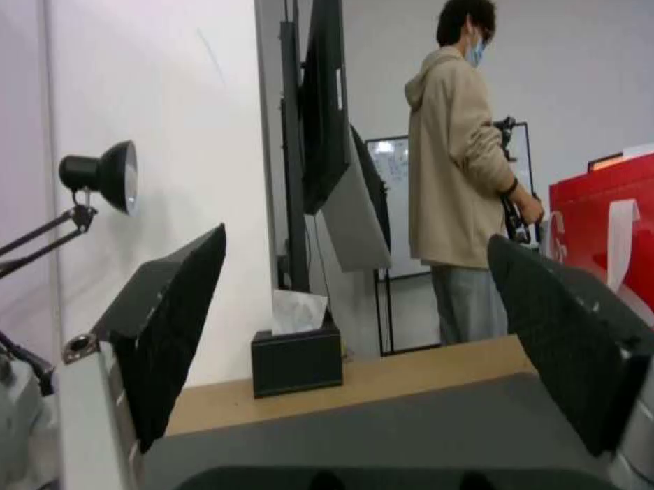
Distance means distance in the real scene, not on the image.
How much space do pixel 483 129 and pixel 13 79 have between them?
1444 millimetres

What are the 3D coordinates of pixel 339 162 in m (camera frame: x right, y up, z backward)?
(0.034, 0.170, -0.930)

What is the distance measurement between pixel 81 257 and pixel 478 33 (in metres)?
1.625

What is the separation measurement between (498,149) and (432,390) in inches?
35.26

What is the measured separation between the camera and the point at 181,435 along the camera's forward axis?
2.030ft

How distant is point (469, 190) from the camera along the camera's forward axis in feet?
4.368

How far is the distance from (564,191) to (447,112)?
892 mm

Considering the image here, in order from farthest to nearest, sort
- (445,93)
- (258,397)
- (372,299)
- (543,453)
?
(372,299)
(445,93)
(258,397)
(543,453)

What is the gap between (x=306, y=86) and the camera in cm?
118.0

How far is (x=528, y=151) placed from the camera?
323.2cm

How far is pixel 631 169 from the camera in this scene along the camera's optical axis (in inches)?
17.44

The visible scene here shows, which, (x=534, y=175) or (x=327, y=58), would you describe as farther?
(x=534, y=175)

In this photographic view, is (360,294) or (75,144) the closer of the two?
(75,144)

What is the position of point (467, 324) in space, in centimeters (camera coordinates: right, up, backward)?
(57.0, -24.3, -136.9)

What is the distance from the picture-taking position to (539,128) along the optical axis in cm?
331.1

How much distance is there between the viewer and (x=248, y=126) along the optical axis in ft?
3.055

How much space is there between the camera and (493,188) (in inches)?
51.76

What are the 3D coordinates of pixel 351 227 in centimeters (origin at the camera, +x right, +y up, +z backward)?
(14.9, 7.9, -207.2)

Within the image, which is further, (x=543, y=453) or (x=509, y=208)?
(x=509, y=208)

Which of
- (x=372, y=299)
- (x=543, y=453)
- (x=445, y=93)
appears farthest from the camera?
(x=372, y=299)

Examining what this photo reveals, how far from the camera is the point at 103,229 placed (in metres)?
0.886

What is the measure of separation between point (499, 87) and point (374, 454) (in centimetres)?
354.9

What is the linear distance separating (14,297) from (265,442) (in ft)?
2.438
